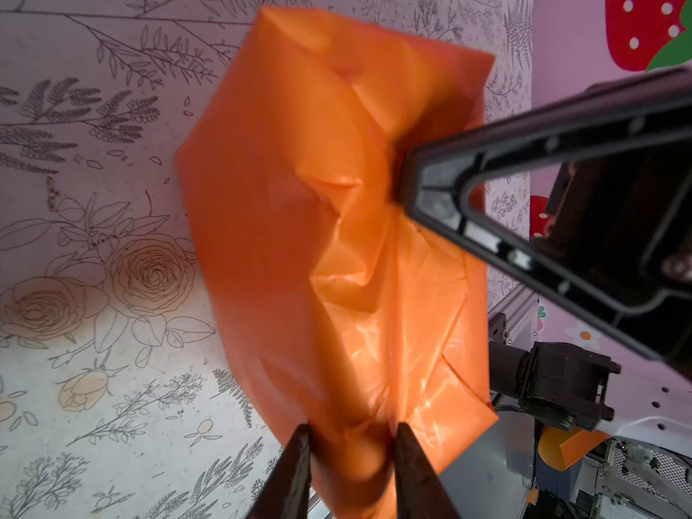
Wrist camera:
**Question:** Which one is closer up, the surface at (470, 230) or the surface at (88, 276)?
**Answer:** surface at (470, 230)

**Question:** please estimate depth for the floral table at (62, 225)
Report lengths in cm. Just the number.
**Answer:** 12.9

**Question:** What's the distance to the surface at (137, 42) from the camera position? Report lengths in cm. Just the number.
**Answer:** 14.2

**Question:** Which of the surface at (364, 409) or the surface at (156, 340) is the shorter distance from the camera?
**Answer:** surface at (364, 409)

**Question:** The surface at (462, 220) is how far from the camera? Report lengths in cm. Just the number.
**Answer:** 7.1

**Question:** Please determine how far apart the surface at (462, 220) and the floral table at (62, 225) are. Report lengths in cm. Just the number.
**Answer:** 16.1

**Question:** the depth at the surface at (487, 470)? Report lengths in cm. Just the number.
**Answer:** 46.0

